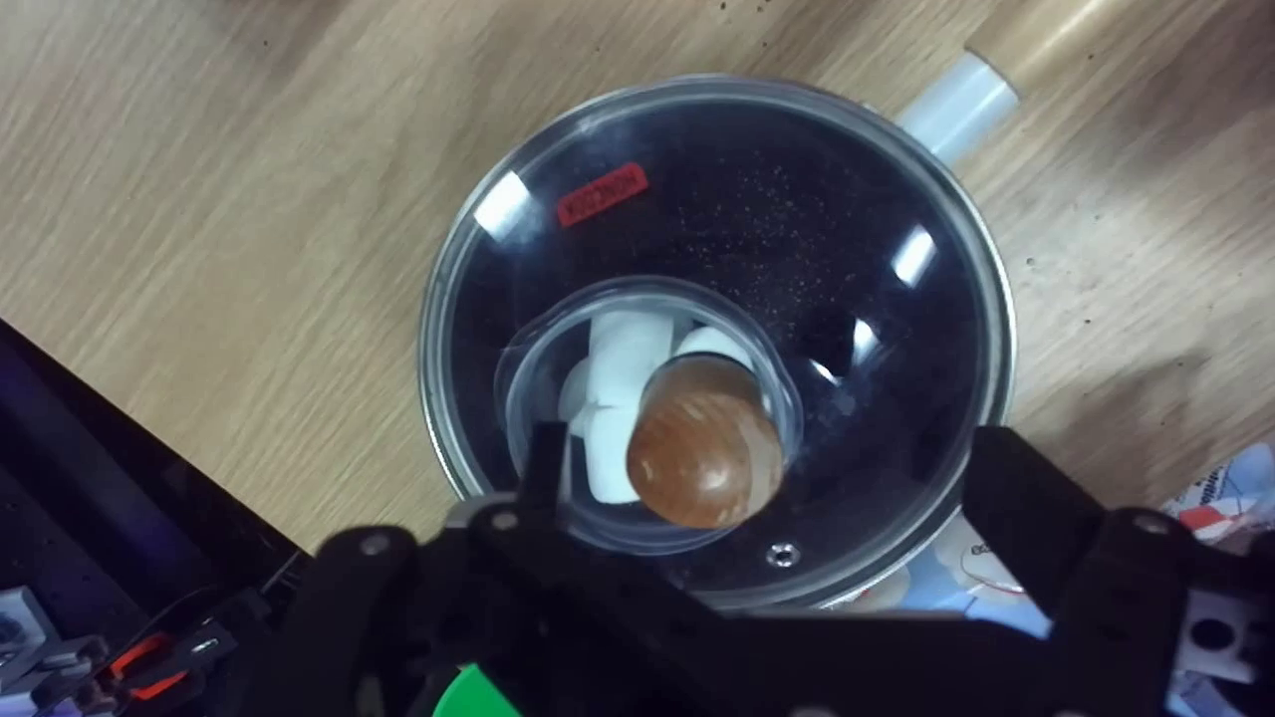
Does the wooden knob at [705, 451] measure over 0.015 m across?
Answer: Yes.
The lid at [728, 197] remains still. In the picture, must the wooden knob travel down or up to get to it?
Answer: up
